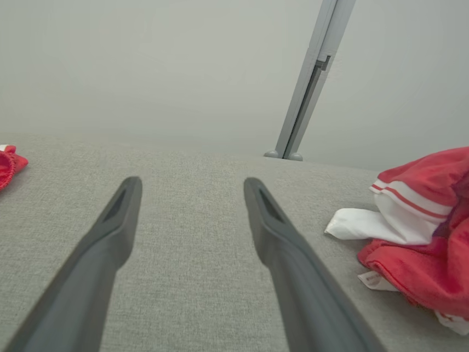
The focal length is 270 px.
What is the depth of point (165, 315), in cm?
19.1
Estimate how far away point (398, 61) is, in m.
0.610
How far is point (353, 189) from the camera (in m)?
0.376
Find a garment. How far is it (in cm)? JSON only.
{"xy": [464, 236], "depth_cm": 18.9}
